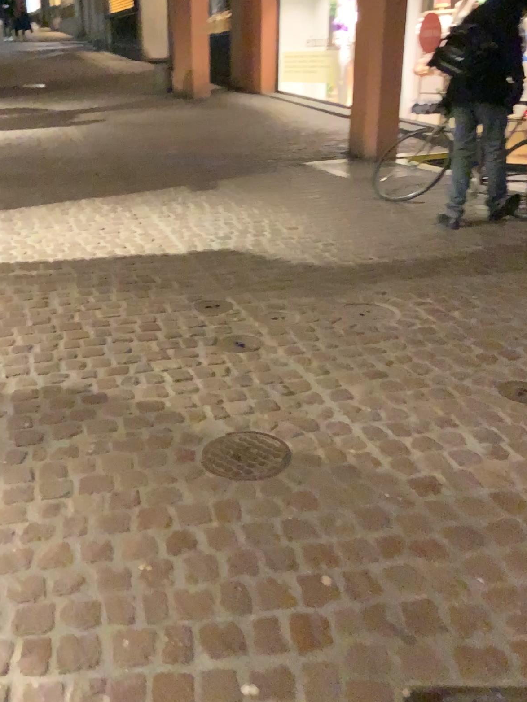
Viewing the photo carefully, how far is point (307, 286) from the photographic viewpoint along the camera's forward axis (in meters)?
3.83

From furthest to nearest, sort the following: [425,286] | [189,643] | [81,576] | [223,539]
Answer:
[425,286]
[223,539]
[81,576]
[189,643]

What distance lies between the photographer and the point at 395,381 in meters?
2.82

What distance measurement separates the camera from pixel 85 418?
8.13 feet

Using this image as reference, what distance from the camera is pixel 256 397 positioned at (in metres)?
2.67

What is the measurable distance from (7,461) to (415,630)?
1.30 metres

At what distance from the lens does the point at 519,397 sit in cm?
271

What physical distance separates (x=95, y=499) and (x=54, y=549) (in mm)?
228

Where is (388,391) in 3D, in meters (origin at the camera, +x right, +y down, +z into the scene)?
(0.48, 0.15, 2.75)

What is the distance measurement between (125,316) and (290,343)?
0.81 m

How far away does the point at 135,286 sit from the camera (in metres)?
3.74

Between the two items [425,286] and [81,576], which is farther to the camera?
[425,286]

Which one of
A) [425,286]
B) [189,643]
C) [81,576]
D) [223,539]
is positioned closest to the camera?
[189,643]

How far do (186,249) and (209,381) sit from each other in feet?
5.76

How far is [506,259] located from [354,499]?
2657 millimetres

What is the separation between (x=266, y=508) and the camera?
81.6 inches

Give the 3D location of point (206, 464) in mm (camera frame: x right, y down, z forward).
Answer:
(-180, 360, 2261)

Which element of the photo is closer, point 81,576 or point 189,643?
point 189,643

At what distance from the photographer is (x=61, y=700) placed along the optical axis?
1.47m

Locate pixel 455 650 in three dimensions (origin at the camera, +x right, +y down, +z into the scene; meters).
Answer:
(0.44, 0.68, 1.64)

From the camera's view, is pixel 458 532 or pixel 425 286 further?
pixel 425 286

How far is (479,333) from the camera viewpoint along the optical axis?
3.25 metres

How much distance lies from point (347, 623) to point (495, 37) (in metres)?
4.07
